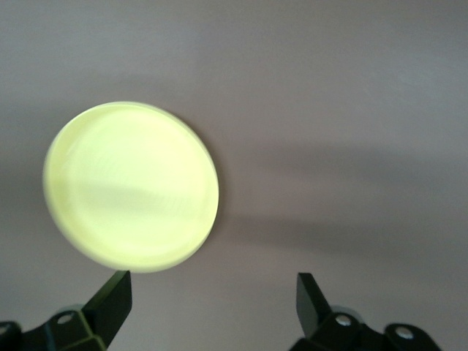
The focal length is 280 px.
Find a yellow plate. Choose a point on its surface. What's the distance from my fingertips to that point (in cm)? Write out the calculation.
Where the fingertips would meet: at (217, 279), depth ≈ 16.4 cm
Yellow plate: at (132, 191), depth ≈ 30.6 cm
Ahead = object depth - fingertip depth = 30.6 - 16.4 = 14.2 cm
Right of the fingertips ≈ -10.1 cm
Down from the fingertips ≈ -4.3 cm
Straight-line distance = √(ahead² + right² + down²) = √(14.2² + (-10.1)² + (-4.3)²) = 17.9 cm
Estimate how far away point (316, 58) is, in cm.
26.6
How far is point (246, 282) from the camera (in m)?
0.330
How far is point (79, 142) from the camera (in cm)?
29.4
